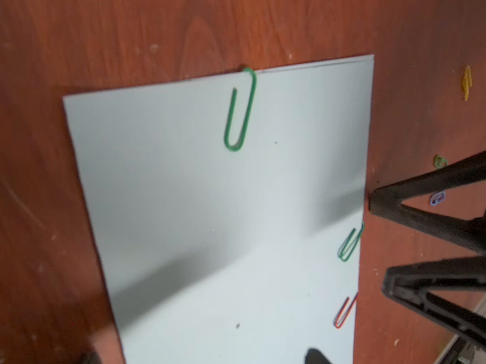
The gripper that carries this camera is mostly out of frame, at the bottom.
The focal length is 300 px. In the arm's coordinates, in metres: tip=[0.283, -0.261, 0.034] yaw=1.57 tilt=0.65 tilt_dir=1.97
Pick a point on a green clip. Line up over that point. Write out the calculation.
Green clip: at (241, 110)
Spot straight below the gripper: (174, 327)
Error right in the picture ≈ 0.029 m
Error up in the picture ≈ 0.073 m
Picture right, in the arm's axes = (cos(yaw), sin(yaw)) = (cos(1.57), sin(1.57)) = (0.001, 1.000)
Picture up, in the arm's axes = (-sin(yaw), cos(yaw)) = (-1.000, 0.001)
Move = error right × picture right + error up × picture up = 0.029 × (0.001, 1.000) + 0.073 × (-1.000, 0.001) = (-0.073, 0.029) m
Goal = tip + move = (0.283, -0.261) + (-0.073, 0.029) = (0.210, -0.232) m
Length of the move = √((-0.073)² + 0.029²) = 0.079 m
Lined up already (within 0.02 m)? 0.079 ≥ 0.02, so no
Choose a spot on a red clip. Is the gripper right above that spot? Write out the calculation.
Red clip: at (346, 313)
Spot straight below the gripper: (174, 327)
Error right in the picture ≈ 0.123 m
Error up in the picture ≈ -0.042 m (as if seen from straight overhead; perspective puts the point's pixel above the landing spot)
Picture right, in the arm's axes = (cos(yaw), sin(yaw)) = (cos(1.57), sin(1.57)) = (0.001, 1.000)
Picture up, in the arm's axes = (-sin(yaw), cos(yaw)) = (-1.000, 0.001)
Move = error right × picture right + error up × picture up = 0.123 × (0.001, 1.000) + (-0.042) × (-1.000, 0.001) = (0.042, 0.123) m
Goal = tip + move = (0.283, -0.261) + (0.042, 0.123) = (0.325, -0.138) m
Length of the move = √(0.042² + 0.123²) = 0.130 m
Lined up (within 0.02 m)? 0.130 ≥ 0.02, so no
